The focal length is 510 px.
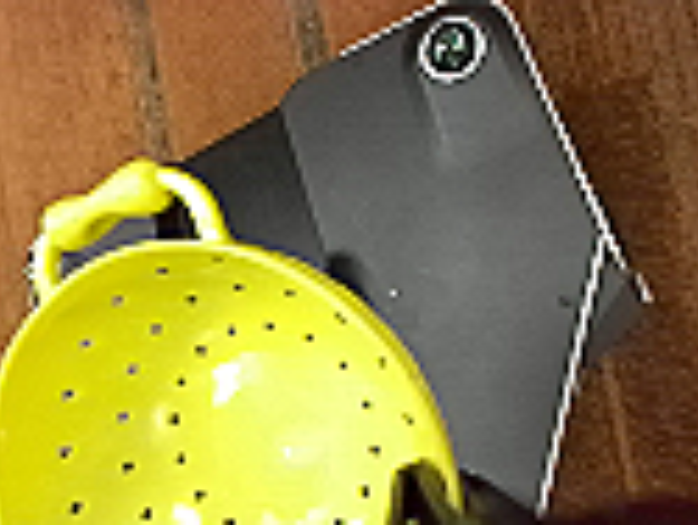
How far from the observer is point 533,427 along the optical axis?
38.8 centimetres

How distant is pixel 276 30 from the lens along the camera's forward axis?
0.81 meters

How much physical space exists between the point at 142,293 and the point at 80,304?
16mm

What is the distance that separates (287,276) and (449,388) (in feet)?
1.03

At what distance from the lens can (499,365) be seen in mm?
395

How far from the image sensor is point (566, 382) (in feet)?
1.24

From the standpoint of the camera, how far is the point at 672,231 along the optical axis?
1.992 feet

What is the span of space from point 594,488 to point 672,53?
558 mm

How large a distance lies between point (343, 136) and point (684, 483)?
58.9 centimetres

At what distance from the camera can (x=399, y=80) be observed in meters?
0.45

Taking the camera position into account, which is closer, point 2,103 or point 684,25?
point 684,25

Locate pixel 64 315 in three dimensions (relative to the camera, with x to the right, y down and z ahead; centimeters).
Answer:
(-7.9, 1.5, 14.1)

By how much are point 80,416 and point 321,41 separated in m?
0.74

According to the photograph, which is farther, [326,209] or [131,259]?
[326,209]

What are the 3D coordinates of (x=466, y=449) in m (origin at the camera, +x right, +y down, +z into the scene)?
(0.097, 0.155, 0.415)

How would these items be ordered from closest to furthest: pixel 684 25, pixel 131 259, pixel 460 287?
pixel 131 259 < pixel 460 287 < pixel 684 25

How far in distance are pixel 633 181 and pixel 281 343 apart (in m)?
0.61

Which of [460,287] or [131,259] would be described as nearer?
[131,259]

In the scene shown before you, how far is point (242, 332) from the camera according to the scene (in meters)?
0.15

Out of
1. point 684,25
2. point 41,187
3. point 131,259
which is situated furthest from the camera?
point 41,187

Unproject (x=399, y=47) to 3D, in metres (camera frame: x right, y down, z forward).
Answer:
(0.045, -0.191, 0.446)

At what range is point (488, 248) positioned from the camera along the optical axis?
0.41m

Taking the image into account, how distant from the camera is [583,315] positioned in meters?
0.37
